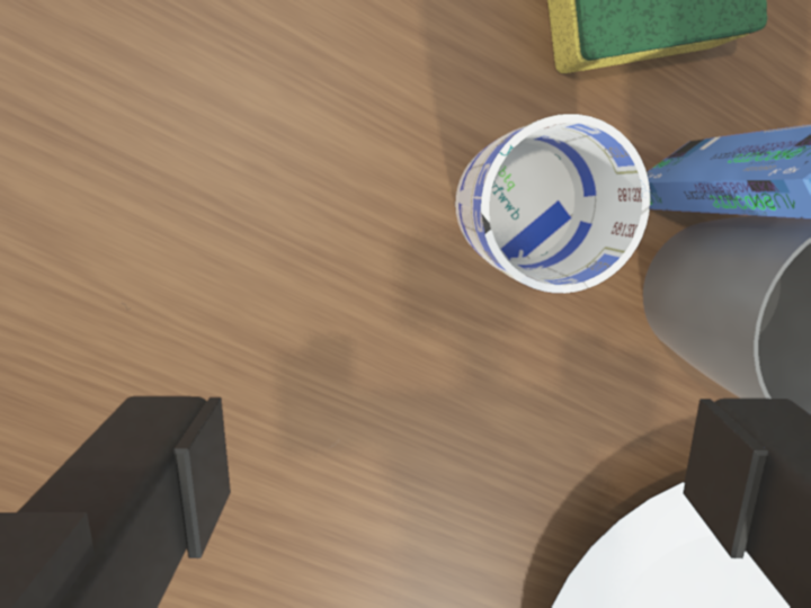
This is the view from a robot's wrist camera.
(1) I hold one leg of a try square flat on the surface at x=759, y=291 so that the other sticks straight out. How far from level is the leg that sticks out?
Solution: 1 deg.
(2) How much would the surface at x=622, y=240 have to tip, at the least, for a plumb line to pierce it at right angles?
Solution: 89 deg.
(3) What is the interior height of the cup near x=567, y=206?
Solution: 1.9 inches.
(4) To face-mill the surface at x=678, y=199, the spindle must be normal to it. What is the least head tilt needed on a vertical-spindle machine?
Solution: 90 deg.
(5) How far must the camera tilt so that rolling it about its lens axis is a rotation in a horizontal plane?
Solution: 13 deg.
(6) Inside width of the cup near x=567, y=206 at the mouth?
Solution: 2.1 inches.
